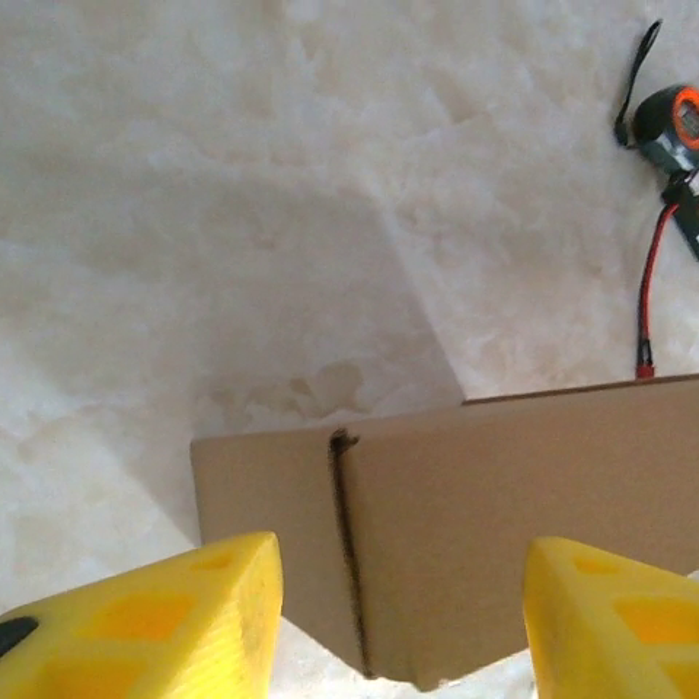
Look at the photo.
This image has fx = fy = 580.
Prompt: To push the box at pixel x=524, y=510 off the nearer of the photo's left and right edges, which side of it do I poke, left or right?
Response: left

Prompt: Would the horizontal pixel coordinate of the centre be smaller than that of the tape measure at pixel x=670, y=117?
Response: yes

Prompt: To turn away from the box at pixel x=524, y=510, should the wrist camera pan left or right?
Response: left

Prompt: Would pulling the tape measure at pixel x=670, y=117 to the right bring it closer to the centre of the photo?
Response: no

